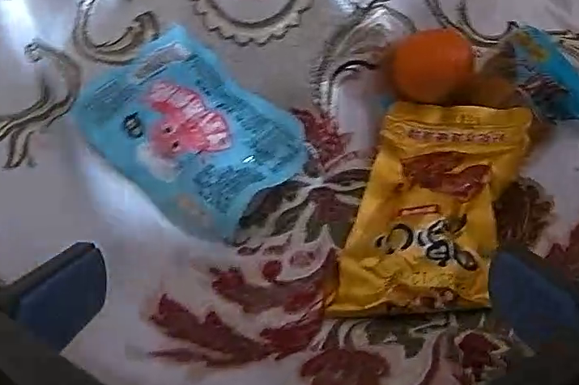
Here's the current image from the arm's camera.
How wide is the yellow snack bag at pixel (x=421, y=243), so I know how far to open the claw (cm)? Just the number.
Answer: 5.1
